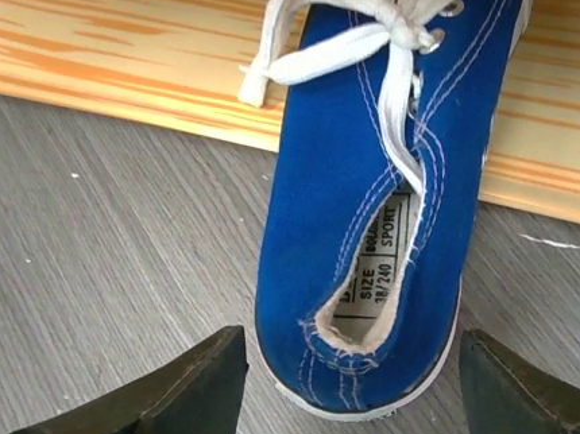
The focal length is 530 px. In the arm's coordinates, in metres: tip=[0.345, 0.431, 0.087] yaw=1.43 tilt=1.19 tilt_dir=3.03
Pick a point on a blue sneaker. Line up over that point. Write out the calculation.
Blue sneaker: pixel (372, 204)
Where the gripper would land: (350, 339)
Error right in the image ≈ 0.007 m
Error up in the image ≈ 0.043 m
Image right, in the arm's axes = (cos(yaw), sin(yaw)) = (cos(1.43), sin(1.43)) = (0.140, 0.990)
Image up, in the arm's axes = (-sin(yaw), cos(yaw)) = (-0.990, 0.140)
Move = error right × image right + error up × image up = 0.007 × (0.140, 0.990) + 0.043 × (-0.990, 0.140) = (-0.042, 0.013) m
Goal = tip + move = (0.345, 0.431) + (-0.042, 0.013) = (0.303, 0.444) m
Length of the move = √((-0.042)² + 0.013²) = 0.044 m
Lined up already (within 0.02 m)? 0.044 ≥ 0.02, so no
